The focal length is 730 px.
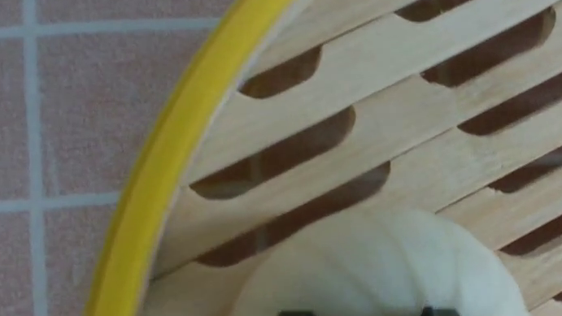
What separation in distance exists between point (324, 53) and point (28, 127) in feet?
0.23

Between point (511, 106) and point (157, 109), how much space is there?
0.08 m

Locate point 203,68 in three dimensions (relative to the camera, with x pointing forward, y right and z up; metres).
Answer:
(0.111, -0.011, 0.013)

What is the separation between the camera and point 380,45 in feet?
0.49

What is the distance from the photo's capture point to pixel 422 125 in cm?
15.2

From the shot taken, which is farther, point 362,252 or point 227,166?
point 227,166

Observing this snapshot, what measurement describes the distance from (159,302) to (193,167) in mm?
27

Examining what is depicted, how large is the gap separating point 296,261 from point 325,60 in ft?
0.15

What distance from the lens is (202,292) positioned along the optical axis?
145mm

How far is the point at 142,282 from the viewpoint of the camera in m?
0.11

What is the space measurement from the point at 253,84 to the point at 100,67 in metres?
0.04

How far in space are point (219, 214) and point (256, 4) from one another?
0.164ft

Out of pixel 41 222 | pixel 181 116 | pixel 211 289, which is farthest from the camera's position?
pixel 41 222

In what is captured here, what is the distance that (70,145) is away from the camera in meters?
0.17

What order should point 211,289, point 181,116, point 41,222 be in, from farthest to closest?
point 41,222 → point 211,289 → point 181,116

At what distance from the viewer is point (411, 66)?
152mm

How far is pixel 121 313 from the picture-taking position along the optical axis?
10.6cm

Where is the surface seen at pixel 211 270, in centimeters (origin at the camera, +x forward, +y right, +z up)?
(14.6, -1.4, -2.2)

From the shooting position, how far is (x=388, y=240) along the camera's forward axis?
0.12 metres

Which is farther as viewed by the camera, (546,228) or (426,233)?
(546,228)

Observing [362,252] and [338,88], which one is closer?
[362,252]

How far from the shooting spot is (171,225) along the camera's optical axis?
0.480ft

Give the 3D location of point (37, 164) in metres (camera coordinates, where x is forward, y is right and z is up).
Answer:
(0.168, -0.054, -0.002)
